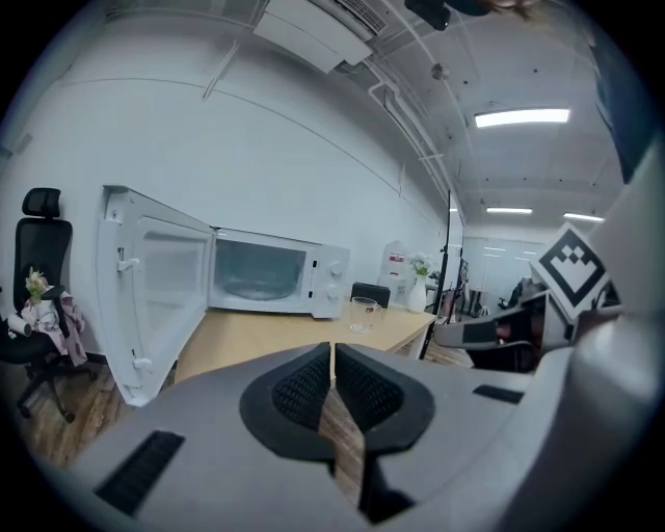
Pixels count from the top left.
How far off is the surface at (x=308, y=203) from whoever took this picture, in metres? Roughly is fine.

The depth of the surface at (x=308, y=203) is 1.3 m.

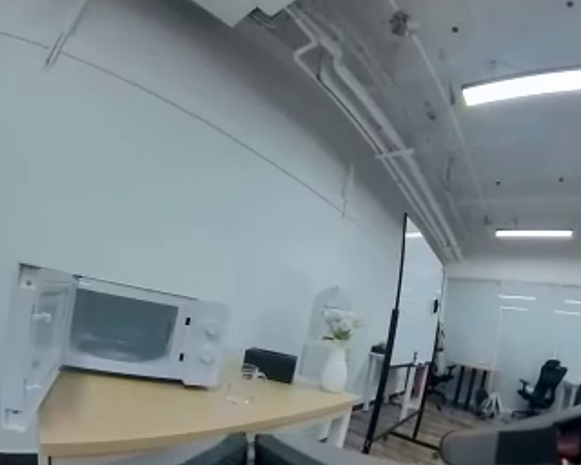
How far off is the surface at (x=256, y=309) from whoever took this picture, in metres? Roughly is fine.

The depth of the surface at (x=256, y=309) is 1.9 m.

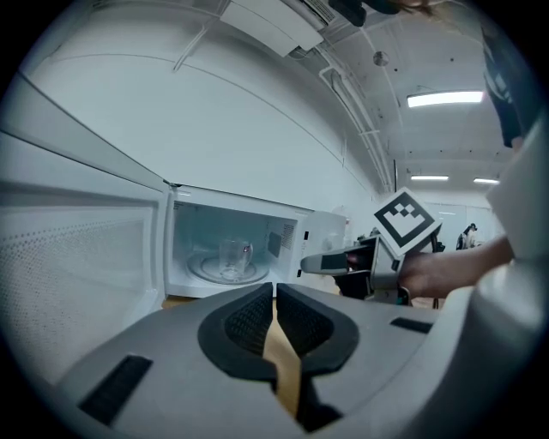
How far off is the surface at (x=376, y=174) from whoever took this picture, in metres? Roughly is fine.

The depth of the surface at (x=376, y=174) is 3.5 m.

